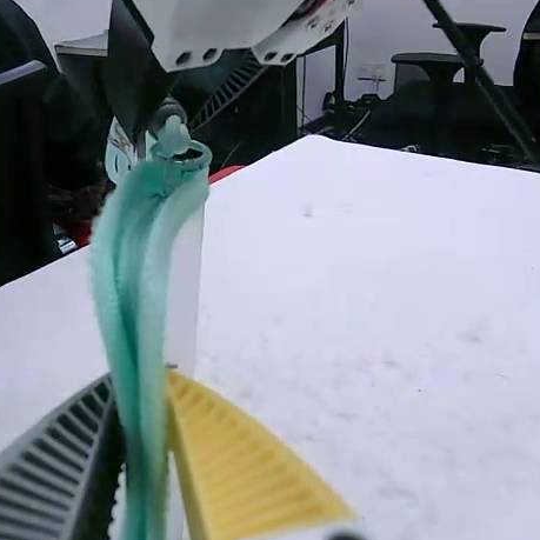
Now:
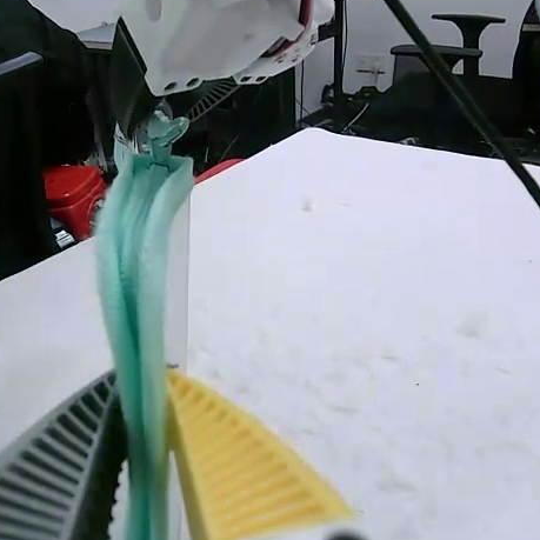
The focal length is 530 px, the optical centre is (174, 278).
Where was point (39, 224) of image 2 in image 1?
[41, 230]
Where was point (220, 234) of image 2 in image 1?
[221, 240]
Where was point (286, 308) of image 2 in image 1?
[287, 314]
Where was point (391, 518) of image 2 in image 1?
[392, 523]
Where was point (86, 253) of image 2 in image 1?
[83, 258]
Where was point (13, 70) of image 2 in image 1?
[16, 76]
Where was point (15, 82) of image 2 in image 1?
[18, 89]
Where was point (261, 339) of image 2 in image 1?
[262, 344]
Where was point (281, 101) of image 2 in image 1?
[283, 109]
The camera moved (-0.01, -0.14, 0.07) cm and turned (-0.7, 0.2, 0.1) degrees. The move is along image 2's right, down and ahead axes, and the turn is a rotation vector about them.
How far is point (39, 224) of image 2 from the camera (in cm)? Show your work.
Same point in image 1: (41, 230)
Lens distortion: small
Without the rotation = (41, 230) rotated by (0.7, -0.2, -0.1) degrees = (39, 224)
Parallax in x = 39 - 39 = 0 px, too small to triangulate
Estimated depth ≈ 79.8 cm
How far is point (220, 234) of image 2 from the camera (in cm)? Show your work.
Same point in image 1: (221, 240)
Lens distortion: small
Without the rotation = (221, 240) rotated by (0.7, -0.2, -0.1) degrees = (219, 233)
Parallax in x = 219 - 220 = -1 px, too small to triangulate
Estimated depth ≈ 53.8 cm
